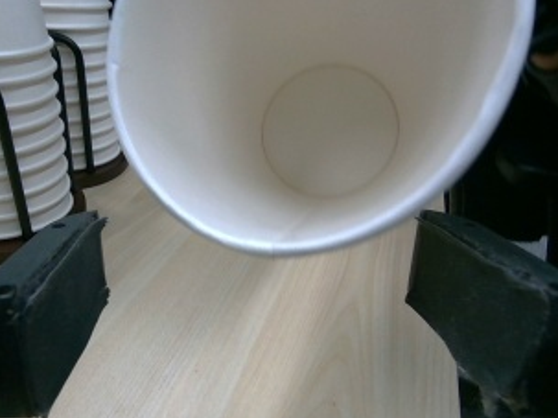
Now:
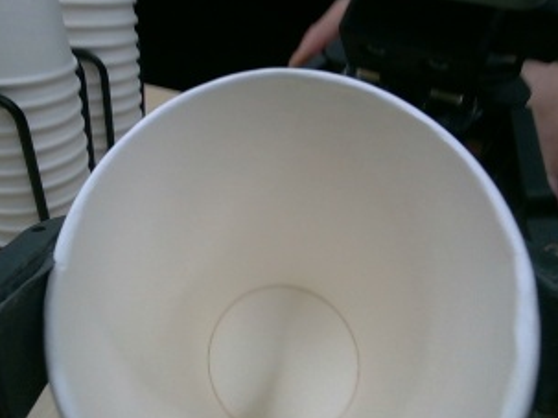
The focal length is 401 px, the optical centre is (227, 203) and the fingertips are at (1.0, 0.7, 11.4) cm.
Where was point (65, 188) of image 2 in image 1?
[42, 174]
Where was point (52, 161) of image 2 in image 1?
[28, 143]
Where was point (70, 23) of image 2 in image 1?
[45, 4]
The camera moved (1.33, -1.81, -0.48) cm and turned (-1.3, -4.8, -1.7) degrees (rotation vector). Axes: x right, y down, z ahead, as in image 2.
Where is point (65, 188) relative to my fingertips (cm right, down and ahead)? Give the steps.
In image 1: (42, 174)
Lens distortion: small
Corrected for the turn = (42, 174) rotated by (1.3, 4.8, 1.7) degrees = (82, 161)
Parallax in y = 161 - 188 = -27 px
Pixels from centre = 161 - 203 = -42 px
Depth = (focal length · move down - pixels from centre · move ahead) / parallax = (401 · (-1.81) - (-42) · (-0.48)) / (-27) = (-725.81 - 20.16) / (-27) = -745.97 / (-27) = 27.6 cm
Right of the camera = (x - centre x) · depth / focal length = (65 - 227) · 27.6 / 401 = -11.2 cm
Down from the camera = (y - centre y) · depth / focal length = (188 - 203) · 27.6 / 401 = -1.0 cm
Offset = (right, down, depth) - fingertips = (-11.2, -1.0, 27.6) - (1.0, 0.7, 11.4) = (-12.2, -1.7, 16.2) cm
Between the fingers? no
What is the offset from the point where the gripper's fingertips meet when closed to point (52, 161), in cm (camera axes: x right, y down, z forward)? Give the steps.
In image 1: (28, 143)
Lens distortion: small
Corrected for the turn = (28, 143) rotated by (1.3, 4.8, 1.7) degrees = (70, 131)
Parallax in y = 131 - 161 = -30 px
Pixels from centre = 131 - 203 = -72 px
Depth = (focal length · move down - pixels from centre · move ahead) / parallax = (401 · (-1.81) - (-72) · (-0.48)) / (-30) = (-725.81 - 34.56) / (-30) = -760.37 / (-30) = 25.3 cm
Right of the camera = (x - centre x) · depth / focal length = (52 - 227) · 25.3 / 401 = -11.0 cm
Down from the camera = (y - centre y) · depth / focal length = (161 - 203) · 25.3 / 401 = -2.6 cm
Offset = (right, down, depth) - fingertips = (-11.0, -2.6, 25.3) - (1.0, 0.7, 11.4) = (-12.0, -3.3, 13.9) cm
Between the fingers? no
